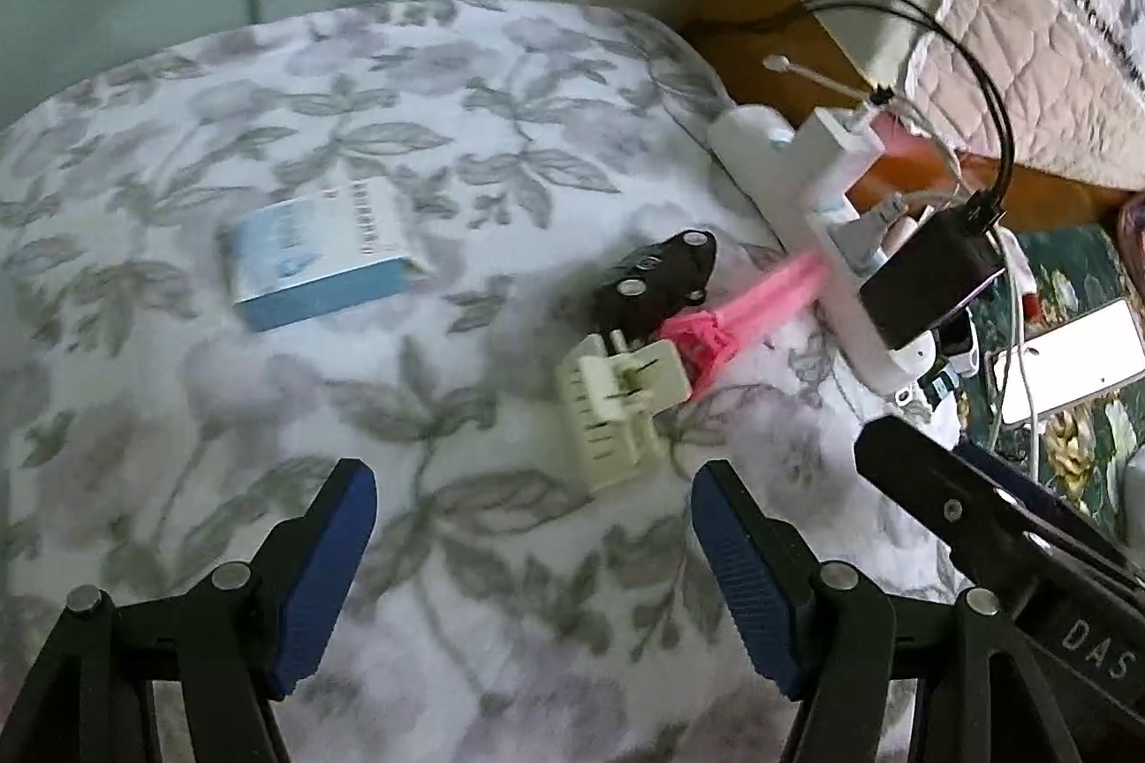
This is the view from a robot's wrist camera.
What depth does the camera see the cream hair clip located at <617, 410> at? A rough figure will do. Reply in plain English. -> In camera coordinates, the cream hair clip located at <617, 410> has a depth of 17 cm.
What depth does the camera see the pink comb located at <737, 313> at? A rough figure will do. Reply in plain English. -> In camera coordinates, the pink comb located at <737, 313> has a depth of 22 cm.
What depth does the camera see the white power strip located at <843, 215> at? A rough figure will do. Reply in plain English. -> In camera coordinates, the white power strip located at <843, 215> has a depth of 26 cm.
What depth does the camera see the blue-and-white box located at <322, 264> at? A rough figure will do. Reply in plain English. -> In camera coordinates, the blue-and-white box located at <322, 264> has a depth of 20 cm.
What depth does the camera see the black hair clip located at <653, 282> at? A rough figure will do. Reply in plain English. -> In camera coordinates, the black hair clip located at <653, 282> has a depth of 21 cm.
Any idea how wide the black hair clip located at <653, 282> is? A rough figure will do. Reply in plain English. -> The estimated width of the black hair clip located at <653, 282> is 3 cm.
